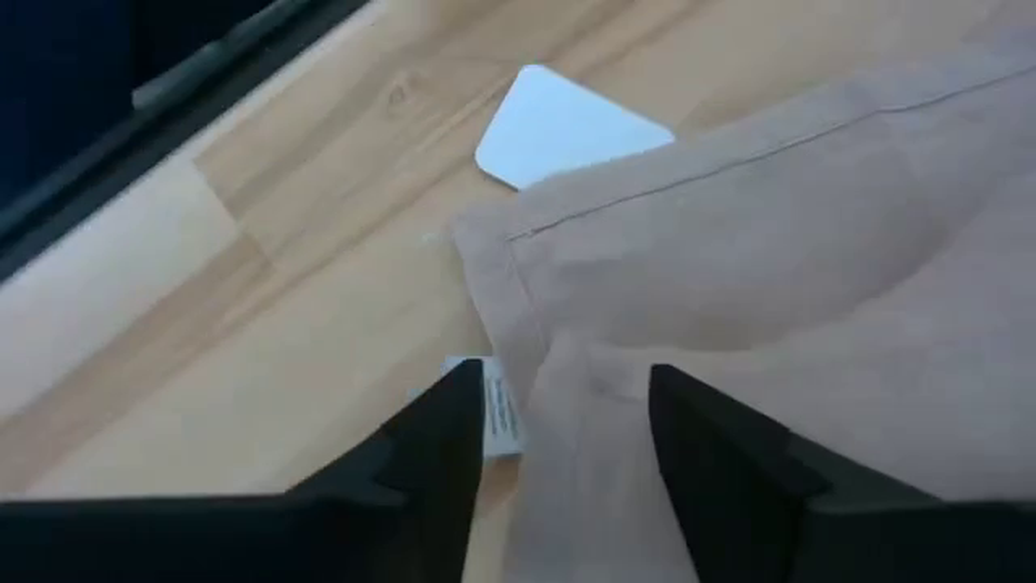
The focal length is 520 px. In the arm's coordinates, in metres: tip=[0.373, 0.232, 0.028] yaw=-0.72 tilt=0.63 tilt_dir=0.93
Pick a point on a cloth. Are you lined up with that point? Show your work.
Cloth: at (793, 256)
Where the gripper would land if lowered vertically: (566, 391)
Error right in the picture ≈ 0.060 m
Error up in the picture ≈ 0.034 m
Picture right, in the arm's axes = (cos(yaw), sin(yaw)) = (cos(-0.72), sin(-0.72)) = (0.752, -0.659)
Picture up, in the arm's axes = (-sin(yaw), cos(yaw)) = (0.659, 0.752)
Move = error right × picture right + error up × picture up = 0.060 × (0.752, -0.659) + 0.034 × (0.659, 0.752) = (0.068, -0.014) m
Target = tip + move = (0.373, 0.232) + (0.068, -0.014) = (0.441, 0.218) m
Distance to move = √(0.068² + (-0.014)²) = 0.069 m
Lined up (within 0.02 m)? 0.069 ≥ 0.02, so no
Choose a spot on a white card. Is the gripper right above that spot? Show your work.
White card: at (559, 130)
Where the gripper would land if lowered vertically: (566, 391)
Error right in the picture ≈ 0.000 m
Error up in the picture ≈ 0.074 m
Picture right, in the arm's axes = (cos(yaw), sin(yaw)) = (cos(-0.72), sin(-0.72)) = (0.752, -0.659)
Picture up, in the arm's axes = (-sin(yaw), cos(yaw)) = (0.659, 0.752)
Move = error right × picture right + error up × picture up = 0.000 × (0.752, -0.659) + 0.074 × (0.659, 0.752) = (0.049, 0.056) m
Target = tip + move = (0.373, 0.232) + (0.049, 0.056) = (0.422, 0.288) m
Distance to move = √(0.049² + 0.056²) = 0.074 m
Lined up (within 0.02 m)? 0.074 ≥ 0.02, so no
